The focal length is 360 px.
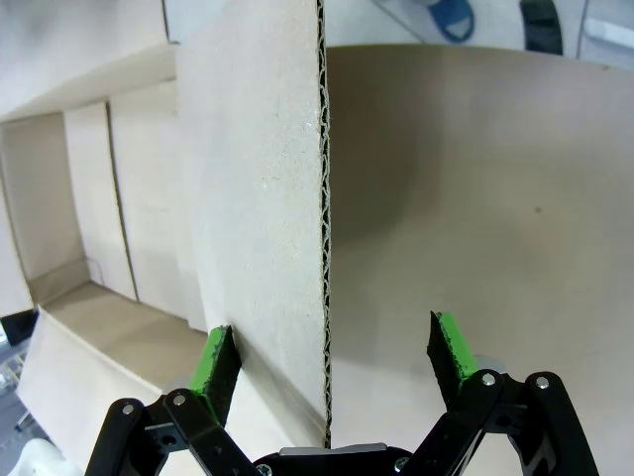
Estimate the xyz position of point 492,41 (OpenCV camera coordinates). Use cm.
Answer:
(10.7, -12.3, 17.5)

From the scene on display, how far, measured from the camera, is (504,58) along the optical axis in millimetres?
172

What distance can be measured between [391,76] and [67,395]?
1.382 ft

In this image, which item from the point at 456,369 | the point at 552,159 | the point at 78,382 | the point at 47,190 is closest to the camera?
the point at 456,369

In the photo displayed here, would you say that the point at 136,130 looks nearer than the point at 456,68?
No

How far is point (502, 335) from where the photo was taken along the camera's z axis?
226 mm

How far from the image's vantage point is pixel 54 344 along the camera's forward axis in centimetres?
34.0

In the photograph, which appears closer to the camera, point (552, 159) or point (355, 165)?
point (552, 159)

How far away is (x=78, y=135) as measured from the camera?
1.208ft

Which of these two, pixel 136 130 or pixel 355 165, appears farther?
pixel 136 130

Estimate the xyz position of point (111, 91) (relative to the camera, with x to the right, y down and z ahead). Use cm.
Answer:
(-19.4, -14.6, 28.3)

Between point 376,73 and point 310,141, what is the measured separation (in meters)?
0.15

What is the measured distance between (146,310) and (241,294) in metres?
0.31

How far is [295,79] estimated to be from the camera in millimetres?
94

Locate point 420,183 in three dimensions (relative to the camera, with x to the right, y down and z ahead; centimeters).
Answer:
(6.7, -3.9, 22.2)

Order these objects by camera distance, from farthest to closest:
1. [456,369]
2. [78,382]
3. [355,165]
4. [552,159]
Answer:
[78,382] > [355,165] > [552,159] > [456,369]

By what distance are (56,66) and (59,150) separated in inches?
10.71

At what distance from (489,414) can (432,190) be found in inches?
6.43

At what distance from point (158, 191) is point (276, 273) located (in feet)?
0.85

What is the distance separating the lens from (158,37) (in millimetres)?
134

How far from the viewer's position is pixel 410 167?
0.726 ft

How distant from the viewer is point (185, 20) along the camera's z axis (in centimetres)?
13.2

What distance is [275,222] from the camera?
0.371 feet
